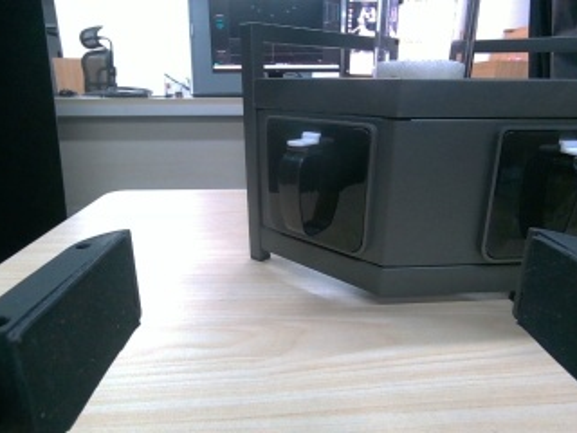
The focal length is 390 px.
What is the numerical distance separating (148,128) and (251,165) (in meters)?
1.401

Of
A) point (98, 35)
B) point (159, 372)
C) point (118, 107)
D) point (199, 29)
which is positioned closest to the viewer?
point (159, 372)

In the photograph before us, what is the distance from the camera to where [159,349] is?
21.8 centimetres

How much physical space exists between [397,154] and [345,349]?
0.114 m

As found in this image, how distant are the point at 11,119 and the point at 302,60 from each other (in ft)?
4.021

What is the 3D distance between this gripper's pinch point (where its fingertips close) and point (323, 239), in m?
0.162

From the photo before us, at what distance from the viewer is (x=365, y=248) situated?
253 mm

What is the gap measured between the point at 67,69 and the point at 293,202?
348.9 centimetres

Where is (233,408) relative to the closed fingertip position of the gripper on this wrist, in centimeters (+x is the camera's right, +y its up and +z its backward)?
(-3.5, -8.1, -6.4)

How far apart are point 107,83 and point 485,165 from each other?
3.182 m

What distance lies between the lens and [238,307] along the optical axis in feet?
0.862

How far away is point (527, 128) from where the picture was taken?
225 millimetres

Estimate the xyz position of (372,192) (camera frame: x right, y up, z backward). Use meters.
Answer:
(0.051, 0.015, -0.239)

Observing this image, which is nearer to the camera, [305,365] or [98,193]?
[305,365]

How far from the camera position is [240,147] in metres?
1.610

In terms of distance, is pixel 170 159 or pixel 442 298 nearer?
pixel 442 298

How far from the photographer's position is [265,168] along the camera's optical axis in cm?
28.9

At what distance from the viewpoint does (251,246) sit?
33.3cm

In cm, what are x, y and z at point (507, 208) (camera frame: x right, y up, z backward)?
(13.4, 0.5, -24.0)

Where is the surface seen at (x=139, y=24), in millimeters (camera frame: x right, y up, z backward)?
(-1094, 1412, -2847)

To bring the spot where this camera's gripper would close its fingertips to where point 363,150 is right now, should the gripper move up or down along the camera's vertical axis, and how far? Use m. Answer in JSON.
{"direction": "up", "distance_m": 0.046}

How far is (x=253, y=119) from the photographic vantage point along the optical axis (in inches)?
11.04

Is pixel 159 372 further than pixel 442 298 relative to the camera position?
No

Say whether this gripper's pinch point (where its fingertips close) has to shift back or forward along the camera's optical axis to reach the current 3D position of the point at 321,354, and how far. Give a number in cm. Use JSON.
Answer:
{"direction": "forward", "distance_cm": 10.3}

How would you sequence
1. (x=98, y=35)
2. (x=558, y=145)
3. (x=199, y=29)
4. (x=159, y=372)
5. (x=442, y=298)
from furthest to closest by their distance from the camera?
(x=98, y=35)
(x=199, y=29)
(x=442, y=298)
(x=558, y=145)
(x=159, y=372)

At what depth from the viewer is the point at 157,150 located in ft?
5.198

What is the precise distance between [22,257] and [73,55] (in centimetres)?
320.4
